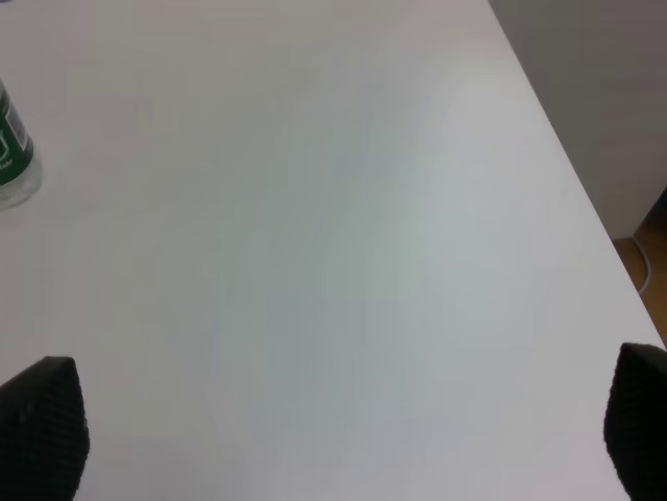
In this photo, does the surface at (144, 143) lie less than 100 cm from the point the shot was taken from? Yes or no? yes
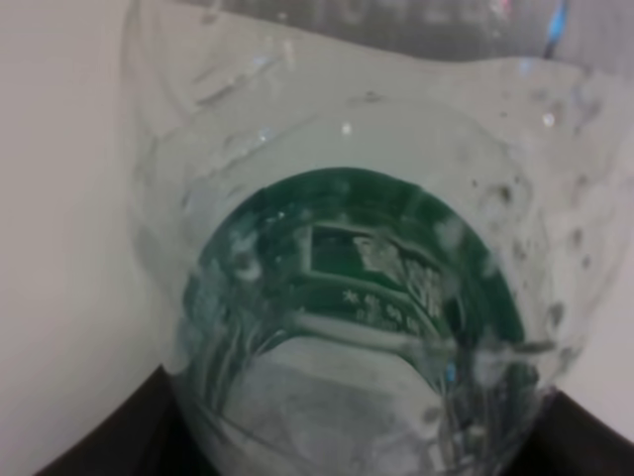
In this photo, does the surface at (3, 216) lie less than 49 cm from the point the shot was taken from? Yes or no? yes
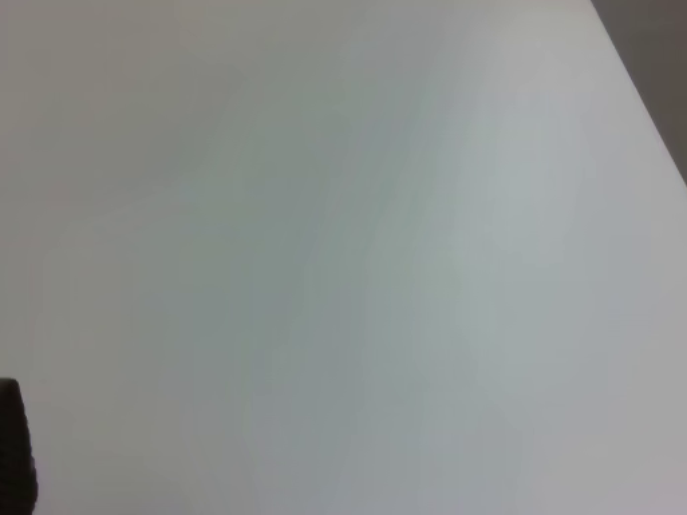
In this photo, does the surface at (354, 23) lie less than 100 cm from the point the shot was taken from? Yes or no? yes
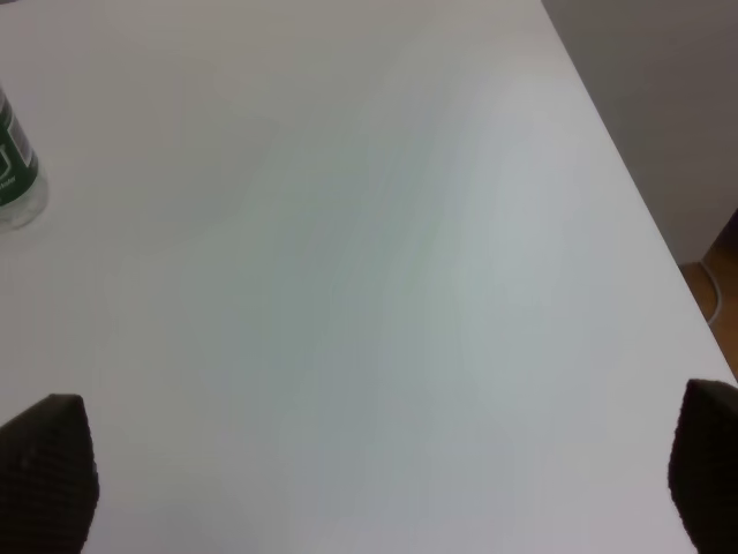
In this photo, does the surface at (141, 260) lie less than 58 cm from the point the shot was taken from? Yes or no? yes
